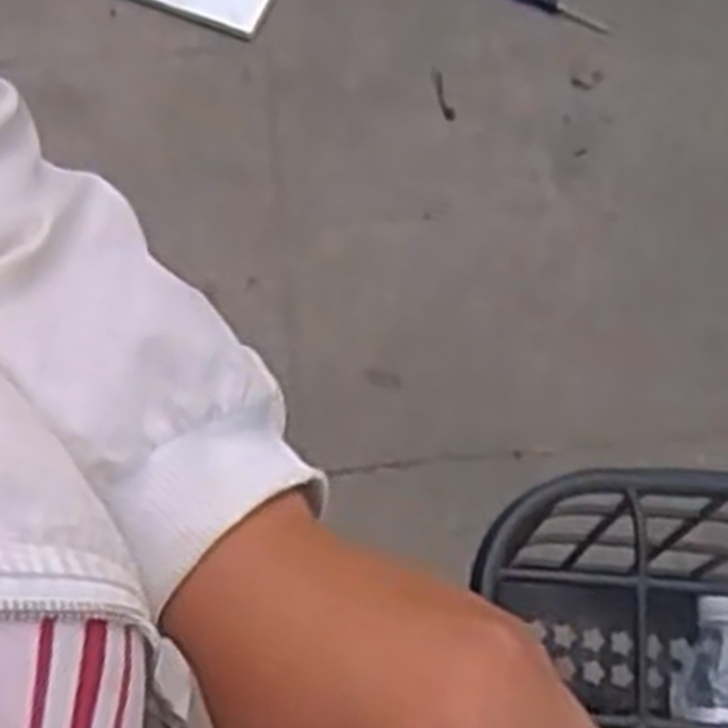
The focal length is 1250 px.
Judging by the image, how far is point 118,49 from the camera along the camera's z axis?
5.476 ft

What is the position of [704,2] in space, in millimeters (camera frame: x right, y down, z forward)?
(471, -500, 1709)

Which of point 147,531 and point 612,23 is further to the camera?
point 612,23

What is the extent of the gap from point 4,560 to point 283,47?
4.760ft

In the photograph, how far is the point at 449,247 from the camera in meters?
1.569

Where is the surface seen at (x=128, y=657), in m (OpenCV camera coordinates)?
(-0.051, 0.063, 0.278)

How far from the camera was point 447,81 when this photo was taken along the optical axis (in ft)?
5.354

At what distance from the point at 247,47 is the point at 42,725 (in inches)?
57.71

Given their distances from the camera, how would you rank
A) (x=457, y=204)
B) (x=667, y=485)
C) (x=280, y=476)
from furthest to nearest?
(x=457, y=204) > (x=667, y=485) > (x=280, y=476)

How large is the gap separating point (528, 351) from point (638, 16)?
1.683 ft

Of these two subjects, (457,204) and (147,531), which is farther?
(457,204)

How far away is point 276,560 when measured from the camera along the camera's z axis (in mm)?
328

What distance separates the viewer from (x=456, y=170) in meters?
1.579

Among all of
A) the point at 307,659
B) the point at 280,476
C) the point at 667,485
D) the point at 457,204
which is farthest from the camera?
the point at 457,204

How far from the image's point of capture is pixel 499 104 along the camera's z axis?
1.624m

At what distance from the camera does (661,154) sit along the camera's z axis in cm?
160.9

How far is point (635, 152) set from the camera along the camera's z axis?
160.9 centimetres

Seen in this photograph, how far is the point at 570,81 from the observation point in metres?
1.644

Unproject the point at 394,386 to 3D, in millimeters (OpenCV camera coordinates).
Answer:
(37, 26, 1548)

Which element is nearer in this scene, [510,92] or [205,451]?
[205,451]

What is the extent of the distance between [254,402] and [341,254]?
1.229 metres

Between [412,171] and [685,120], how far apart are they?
364mm

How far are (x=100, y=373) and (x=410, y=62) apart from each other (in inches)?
54.28
